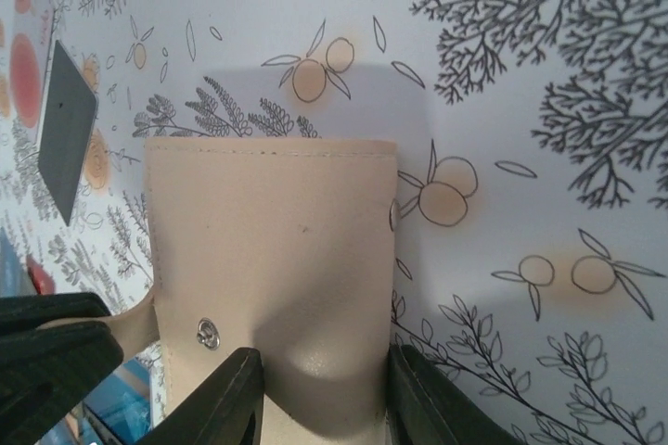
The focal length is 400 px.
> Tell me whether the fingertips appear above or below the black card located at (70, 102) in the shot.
below
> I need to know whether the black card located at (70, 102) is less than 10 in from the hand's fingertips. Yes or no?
yes
